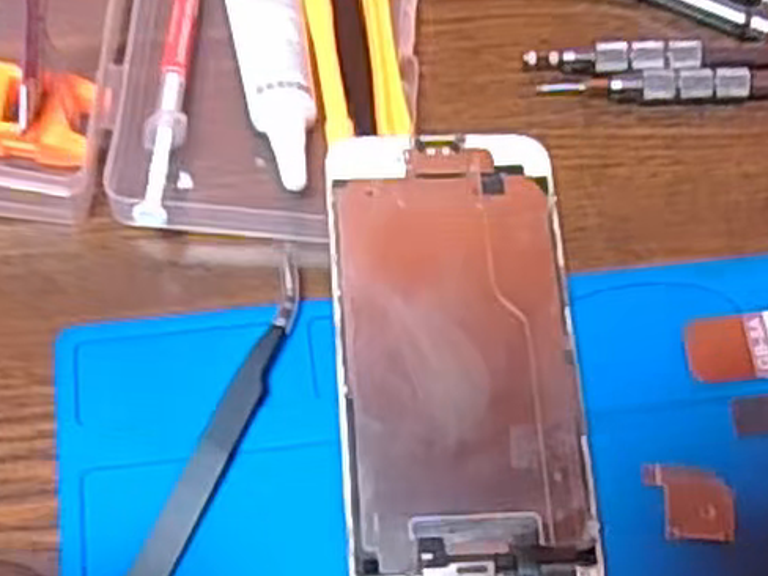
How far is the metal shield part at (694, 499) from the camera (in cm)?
29.2
